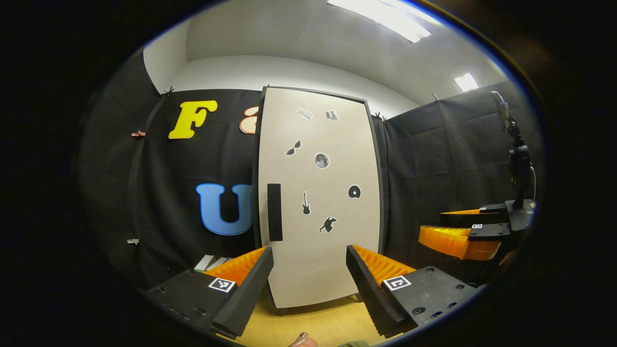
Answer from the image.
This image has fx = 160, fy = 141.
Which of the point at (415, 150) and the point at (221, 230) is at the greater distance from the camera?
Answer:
The point at (415, 150)
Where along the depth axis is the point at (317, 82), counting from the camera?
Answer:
132.9cm
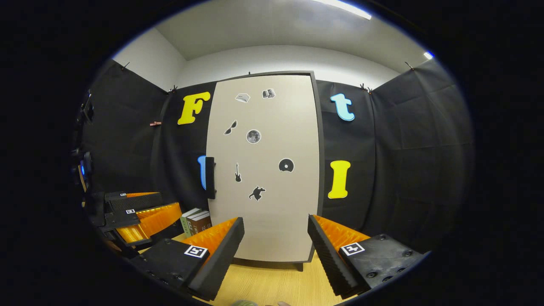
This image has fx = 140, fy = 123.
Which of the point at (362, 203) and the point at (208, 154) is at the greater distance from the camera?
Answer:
The point at (362, 203)
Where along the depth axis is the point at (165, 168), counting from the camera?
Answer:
90.3cm
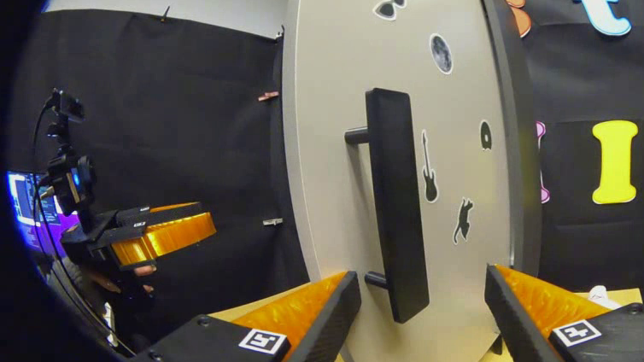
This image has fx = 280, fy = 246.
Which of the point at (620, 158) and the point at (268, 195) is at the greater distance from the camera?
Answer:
The point at (268, 195)
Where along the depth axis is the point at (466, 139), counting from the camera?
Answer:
25.4cm
